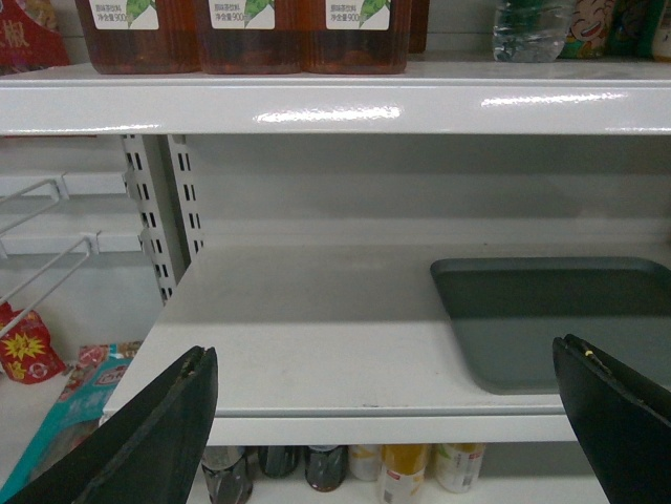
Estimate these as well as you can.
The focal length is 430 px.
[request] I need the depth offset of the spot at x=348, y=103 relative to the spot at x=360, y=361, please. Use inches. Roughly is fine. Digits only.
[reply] -8
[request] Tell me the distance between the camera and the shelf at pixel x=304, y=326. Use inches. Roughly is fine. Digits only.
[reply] 20
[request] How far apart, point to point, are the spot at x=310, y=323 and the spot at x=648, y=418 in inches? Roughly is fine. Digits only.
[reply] 18
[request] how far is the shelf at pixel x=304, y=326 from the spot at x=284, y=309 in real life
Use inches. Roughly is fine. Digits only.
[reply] 2
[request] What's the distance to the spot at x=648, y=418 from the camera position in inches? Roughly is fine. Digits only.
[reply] 3
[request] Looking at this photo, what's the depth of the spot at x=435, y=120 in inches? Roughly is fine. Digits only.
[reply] 10
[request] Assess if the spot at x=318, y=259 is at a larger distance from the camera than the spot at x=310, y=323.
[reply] Yes.
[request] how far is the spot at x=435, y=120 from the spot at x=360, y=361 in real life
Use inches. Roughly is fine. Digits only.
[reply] 11
